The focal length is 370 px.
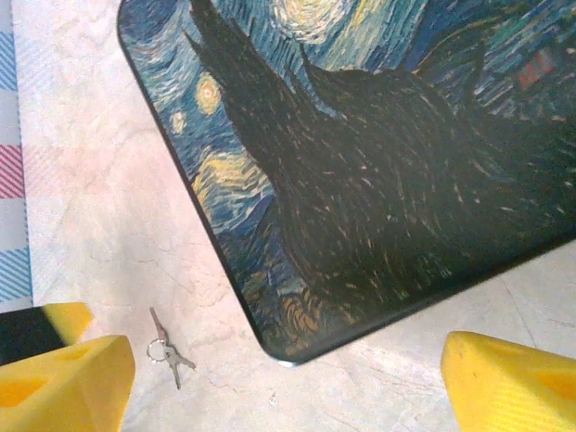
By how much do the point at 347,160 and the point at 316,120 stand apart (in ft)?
0.05

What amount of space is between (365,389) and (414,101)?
17.0 cm

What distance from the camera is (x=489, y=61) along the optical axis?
0.08 metres

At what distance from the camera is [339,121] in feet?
0.33

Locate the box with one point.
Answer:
[377,158]

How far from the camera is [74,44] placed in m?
0.39

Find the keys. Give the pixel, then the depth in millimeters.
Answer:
(165, 348), 331 millimeters

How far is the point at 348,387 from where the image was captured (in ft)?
0.69

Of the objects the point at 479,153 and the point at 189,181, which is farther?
the point at 189,181

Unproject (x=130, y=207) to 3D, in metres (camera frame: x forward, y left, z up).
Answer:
(0.348, 0.153, 0.009)

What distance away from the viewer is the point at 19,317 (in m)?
0.22

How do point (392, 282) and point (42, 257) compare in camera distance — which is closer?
point (392, 282)

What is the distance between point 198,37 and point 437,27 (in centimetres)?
8.8

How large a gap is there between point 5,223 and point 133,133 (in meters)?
0.42

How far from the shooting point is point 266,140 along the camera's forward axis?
118 millimetres

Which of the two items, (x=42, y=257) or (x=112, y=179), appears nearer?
(x=112, y=179)

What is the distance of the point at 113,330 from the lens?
0.40 meters

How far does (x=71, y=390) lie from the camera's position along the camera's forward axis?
68 mm

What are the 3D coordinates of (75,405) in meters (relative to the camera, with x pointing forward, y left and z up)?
(0.070, 0.042, -0.037)
